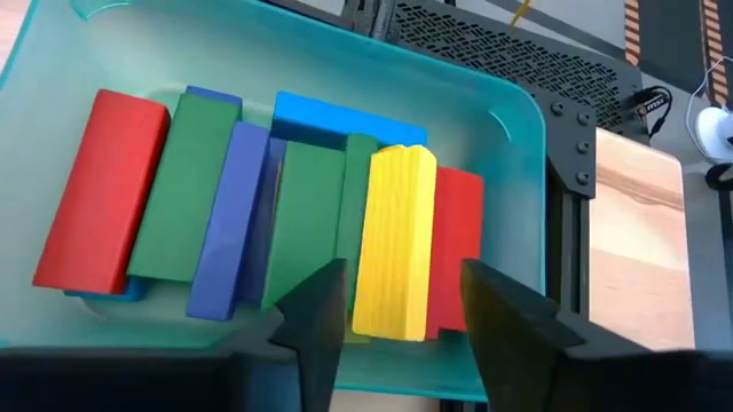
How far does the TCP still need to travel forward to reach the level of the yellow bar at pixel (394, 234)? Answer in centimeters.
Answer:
3.0 cm from the fingertips.
